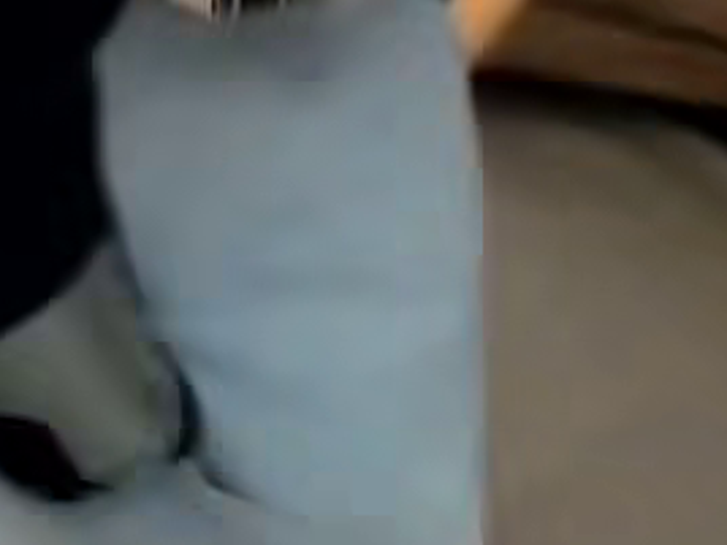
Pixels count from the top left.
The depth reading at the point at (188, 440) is 9.9 centimetres.
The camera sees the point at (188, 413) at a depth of 9.8 centimetres.
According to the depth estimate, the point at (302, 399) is 9.8 centimetres from the camera.
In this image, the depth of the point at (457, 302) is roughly 10.1 centimetres.
